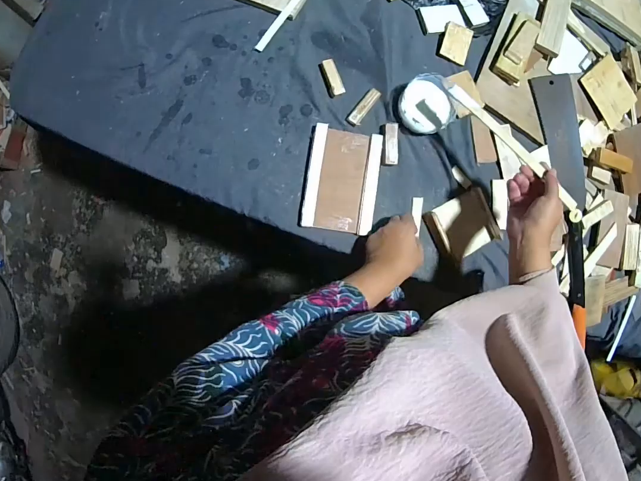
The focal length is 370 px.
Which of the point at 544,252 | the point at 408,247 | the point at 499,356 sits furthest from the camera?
the point at 408,247

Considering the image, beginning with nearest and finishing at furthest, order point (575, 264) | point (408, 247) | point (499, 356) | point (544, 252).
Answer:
point (499, 356) < point (544, 252) < point (408, 247) < point (575, 264)

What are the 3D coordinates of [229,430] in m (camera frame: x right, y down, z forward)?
(-0.063, 0.125, 0.213)

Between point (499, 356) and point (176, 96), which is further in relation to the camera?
point (176, 96)

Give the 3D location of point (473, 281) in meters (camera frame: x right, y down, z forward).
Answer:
(0.251, 0.071, 0.569)

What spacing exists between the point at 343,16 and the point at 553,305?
1.798ft

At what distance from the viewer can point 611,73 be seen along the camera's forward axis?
0.499m

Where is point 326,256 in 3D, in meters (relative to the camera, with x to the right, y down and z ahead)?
(0.021, 0.055, 1.291)

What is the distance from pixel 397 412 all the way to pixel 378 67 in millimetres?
510

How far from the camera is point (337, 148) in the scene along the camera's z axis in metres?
0.541

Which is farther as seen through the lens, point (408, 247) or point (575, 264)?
point (575, 264)

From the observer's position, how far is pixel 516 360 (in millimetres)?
290

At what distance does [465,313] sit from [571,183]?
37.9 centimetres

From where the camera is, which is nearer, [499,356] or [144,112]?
[499,356]

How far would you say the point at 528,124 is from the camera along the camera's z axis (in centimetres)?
55.3

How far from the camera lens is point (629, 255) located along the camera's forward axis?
0.566 meters

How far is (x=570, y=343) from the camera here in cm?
34.4

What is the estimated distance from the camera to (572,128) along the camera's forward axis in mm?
520

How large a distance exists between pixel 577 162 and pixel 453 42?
31.4 cm

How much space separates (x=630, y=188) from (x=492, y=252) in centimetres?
37.7

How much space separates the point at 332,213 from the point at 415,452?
15.90 inches

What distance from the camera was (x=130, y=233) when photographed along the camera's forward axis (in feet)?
4.198

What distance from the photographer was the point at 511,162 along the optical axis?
0.552 meters
